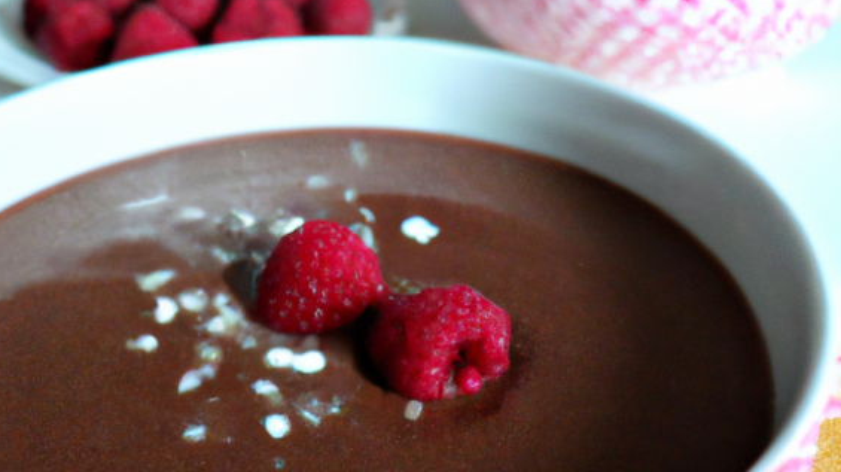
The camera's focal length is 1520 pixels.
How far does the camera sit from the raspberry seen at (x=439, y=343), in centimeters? 26.1 centimeters
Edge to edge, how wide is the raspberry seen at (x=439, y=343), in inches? 0.8 inches
